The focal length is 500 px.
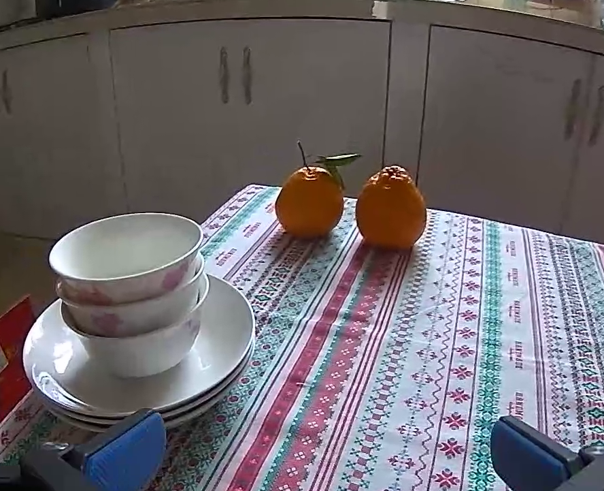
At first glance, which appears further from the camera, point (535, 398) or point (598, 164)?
point (598, 164)

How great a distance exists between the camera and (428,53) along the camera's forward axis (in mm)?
1073

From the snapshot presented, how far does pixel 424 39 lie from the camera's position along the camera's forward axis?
105.8cm

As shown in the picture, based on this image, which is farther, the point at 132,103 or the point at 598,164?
the point at 132,103

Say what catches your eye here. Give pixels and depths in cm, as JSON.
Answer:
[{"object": "striped patterned cloth", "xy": [414, 349], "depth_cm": 42.0}]

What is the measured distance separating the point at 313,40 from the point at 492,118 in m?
0.453

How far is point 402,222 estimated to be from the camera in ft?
1.795

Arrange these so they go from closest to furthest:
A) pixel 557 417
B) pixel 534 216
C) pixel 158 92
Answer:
pixel 557 417 → pixel 534 216 → pixel 158 92

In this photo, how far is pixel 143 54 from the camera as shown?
1.243m

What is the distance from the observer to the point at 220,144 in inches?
51.69

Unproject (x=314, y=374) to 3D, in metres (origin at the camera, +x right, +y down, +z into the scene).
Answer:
(0.010, 0.102, 0.394)

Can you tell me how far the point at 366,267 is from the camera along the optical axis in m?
0.545

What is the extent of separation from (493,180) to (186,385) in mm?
1022

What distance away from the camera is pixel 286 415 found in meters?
0.353

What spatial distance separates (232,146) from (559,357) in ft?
3.453

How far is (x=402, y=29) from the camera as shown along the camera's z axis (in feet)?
3.487

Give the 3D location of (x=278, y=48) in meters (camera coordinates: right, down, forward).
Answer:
(-0.060, -0.475, 1.156)

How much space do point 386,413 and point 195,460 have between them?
14.3cm
